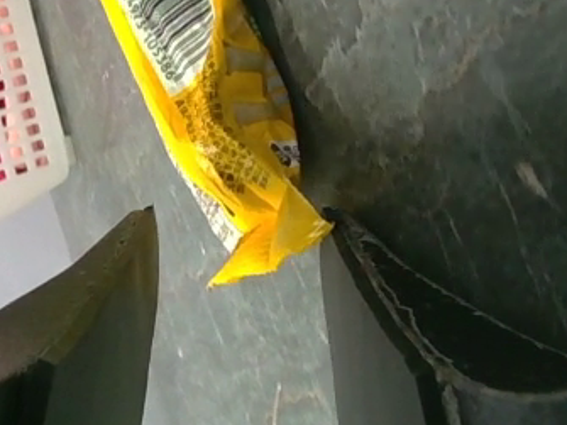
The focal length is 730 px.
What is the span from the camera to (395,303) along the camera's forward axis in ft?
0.314

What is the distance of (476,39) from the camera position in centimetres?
9.9

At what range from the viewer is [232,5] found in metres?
0.150

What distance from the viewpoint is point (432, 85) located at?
111 mm

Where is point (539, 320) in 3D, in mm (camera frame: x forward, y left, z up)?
(106, -36, -15)

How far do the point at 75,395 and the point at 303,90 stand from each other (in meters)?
0.090

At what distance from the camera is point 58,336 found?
0.083 meters

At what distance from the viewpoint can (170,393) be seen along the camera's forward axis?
399 millimetres

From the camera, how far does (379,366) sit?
85 millimetres

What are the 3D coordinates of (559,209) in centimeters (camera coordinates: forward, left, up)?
(9.5, -3.5, 0.1)

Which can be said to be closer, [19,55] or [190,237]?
[190,237]

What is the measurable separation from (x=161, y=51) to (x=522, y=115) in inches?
3.37

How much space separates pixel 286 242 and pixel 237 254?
15 mm

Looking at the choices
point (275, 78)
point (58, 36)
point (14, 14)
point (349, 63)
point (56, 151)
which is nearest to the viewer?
point (349, 63)

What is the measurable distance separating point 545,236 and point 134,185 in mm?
252

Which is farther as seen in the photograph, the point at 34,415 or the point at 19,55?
the point at 19,55

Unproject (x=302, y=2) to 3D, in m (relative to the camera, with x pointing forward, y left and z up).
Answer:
(0.138, -0.003, 0.040)

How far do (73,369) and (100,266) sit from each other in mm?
35

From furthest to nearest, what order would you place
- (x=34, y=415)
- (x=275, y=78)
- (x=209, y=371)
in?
(x=209, y=371), (x=275, y=78), (x=34, y=415)

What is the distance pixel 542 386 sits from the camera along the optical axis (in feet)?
0.229

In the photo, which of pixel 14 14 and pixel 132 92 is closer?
pixel 132 92

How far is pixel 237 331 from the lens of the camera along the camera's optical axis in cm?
24.7

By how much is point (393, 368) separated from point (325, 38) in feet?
0.244
